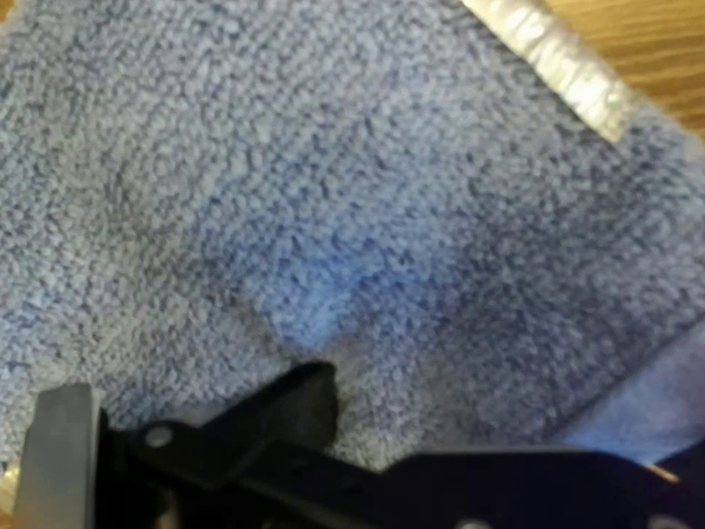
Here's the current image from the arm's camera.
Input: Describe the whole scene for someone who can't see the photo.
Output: A fuzzy blue-grey cloth fills most of the view, with a shiny pale strip along its edge at the upper right. Bits of a brown wood-grain surface show at the corners. Dark gripper parts with a grey piece at the left reach in along the bottom.
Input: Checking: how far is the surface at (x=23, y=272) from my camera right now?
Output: Roughly 14.0 cm
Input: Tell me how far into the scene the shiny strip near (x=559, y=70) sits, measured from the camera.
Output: Roughly 12.4 cm
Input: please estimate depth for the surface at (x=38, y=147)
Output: Roughly 13.5 cm
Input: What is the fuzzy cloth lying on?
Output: The fuzzy cloth is lying on a wood-grain surface.
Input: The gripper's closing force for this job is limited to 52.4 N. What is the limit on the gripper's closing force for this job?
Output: 52.4 N
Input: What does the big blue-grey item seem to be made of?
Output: Soft, fuzzy fabric
